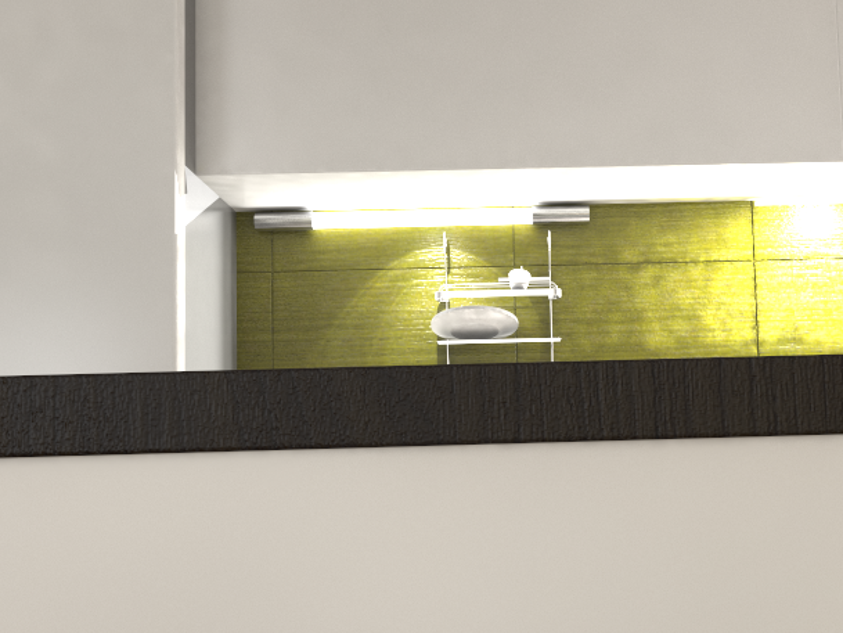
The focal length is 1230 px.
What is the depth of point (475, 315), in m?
2.528
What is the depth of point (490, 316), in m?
2.537
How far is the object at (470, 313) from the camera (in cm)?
255.5
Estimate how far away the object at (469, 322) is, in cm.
255.3
